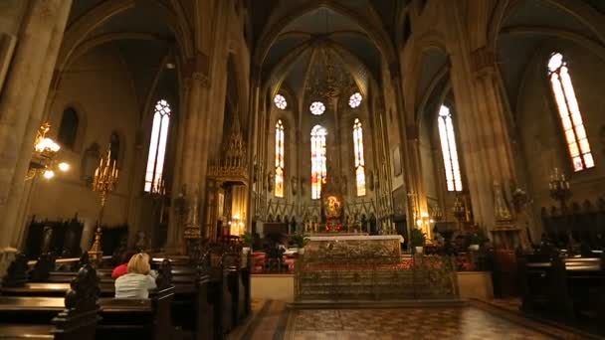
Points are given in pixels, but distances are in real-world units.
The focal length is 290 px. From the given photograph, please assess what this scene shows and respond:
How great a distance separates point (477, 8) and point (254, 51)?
13.5 meters

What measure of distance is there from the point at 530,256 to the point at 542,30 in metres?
14.4

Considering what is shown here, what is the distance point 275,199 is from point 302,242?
1364cm

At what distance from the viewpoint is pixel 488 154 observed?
10.1m

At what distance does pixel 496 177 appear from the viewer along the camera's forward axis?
32.1 ft

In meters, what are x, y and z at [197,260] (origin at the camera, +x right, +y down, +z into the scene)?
(-1.68, 1.46, 4.66)

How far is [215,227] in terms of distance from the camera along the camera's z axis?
10805 millimetres

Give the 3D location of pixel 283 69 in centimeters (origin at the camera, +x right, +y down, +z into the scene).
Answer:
(-166, -865, 2491)

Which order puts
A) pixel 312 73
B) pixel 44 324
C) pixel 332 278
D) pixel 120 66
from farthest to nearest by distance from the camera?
pixel 312 73 → pixel 120 66 → pixel 332 278 → pixel 44 324

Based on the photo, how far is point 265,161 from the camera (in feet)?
76.3

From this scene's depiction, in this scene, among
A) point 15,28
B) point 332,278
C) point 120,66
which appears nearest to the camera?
point 15,28

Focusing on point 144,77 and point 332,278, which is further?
point 144,77

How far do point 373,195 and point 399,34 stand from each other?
1218 cm

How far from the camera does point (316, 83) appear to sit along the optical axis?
1518cm

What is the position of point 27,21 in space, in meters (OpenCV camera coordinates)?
(-3.93, -2.13, 4.16)

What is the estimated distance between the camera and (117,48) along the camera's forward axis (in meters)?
16.4

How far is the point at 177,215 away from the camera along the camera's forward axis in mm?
9336

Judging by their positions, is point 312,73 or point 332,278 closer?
point 332,278

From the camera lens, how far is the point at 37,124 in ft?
13.6

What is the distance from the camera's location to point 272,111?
2556cm

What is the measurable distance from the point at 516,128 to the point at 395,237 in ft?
50.7

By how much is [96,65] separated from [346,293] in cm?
1669

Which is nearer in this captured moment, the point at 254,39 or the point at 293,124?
the point at 254,39
